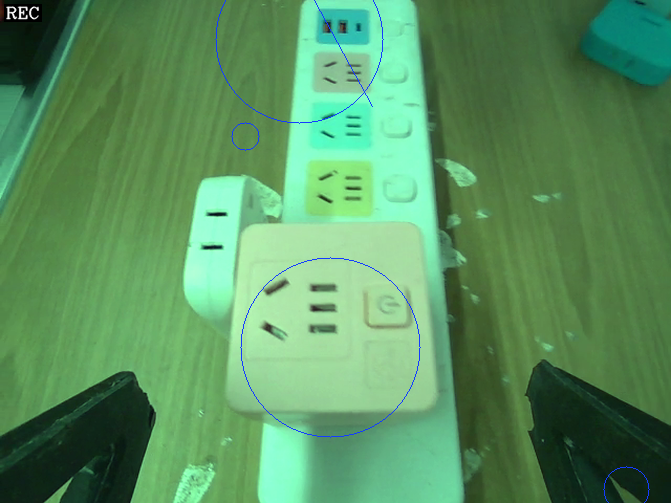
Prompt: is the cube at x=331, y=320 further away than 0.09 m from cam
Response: Yes

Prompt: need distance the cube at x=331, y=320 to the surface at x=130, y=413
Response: About 0.056 m apart.

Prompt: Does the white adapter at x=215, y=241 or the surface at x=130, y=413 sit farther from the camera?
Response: The white adapter at x=215, y=241, I'd say.

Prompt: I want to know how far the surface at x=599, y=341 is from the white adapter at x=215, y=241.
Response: Best guess: 0.196 m.

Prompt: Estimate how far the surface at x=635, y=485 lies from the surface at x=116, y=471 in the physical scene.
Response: Best guess: 0.093 m.

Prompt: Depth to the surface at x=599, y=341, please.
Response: Roughly 0.209 m.

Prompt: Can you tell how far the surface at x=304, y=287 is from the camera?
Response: Looks like 0.125 m.

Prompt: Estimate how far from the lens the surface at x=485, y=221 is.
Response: Roughly 0.238 m.

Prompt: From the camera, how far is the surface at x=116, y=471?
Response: Close to 0.083 m.

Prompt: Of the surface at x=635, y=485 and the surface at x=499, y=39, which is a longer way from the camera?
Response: I'd go with the surface at x=499, y=39.

